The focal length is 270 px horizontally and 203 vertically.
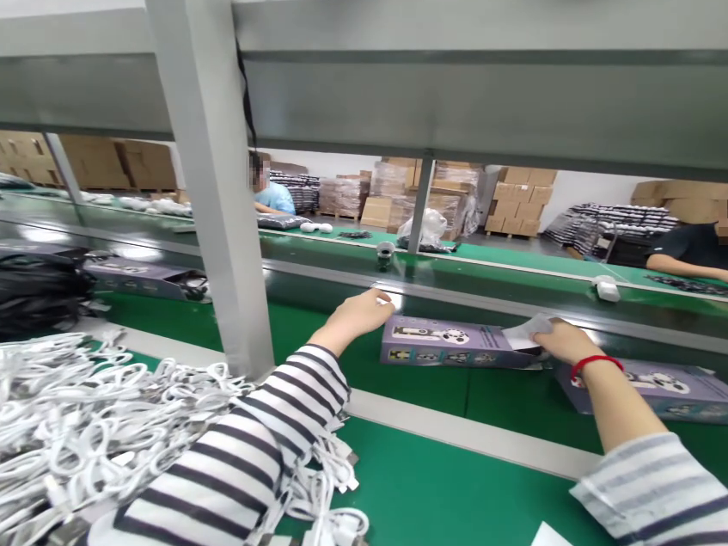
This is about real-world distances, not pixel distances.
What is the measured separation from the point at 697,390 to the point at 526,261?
83.1cm

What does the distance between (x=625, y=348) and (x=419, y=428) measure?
51.5 cm

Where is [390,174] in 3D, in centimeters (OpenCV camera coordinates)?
(58.5, -269.4, 556.0)

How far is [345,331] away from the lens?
0.311 meters

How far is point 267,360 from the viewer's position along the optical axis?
1.280 ft

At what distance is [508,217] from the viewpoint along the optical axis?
16.146 feet

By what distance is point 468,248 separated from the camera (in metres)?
1.166

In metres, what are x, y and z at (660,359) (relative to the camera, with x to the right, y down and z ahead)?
(0.620, 0.243, 0.463)

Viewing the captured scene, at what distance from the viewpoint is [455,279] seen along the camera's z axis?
3.057ft

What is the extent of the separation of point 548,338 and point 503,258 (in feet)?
2.681

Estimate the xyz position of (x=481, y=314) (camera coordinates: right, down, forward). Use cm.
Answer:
(38.5, 18.1, 82.6)

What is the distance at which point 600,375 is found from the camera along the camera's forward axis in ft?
0.792

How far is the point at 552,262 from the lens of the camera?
1025 mm

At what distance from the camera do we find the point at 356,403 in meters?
0.354

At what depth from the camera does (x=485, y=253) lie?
109.9 centimetres

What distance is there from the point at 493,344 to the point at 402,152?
0.898m
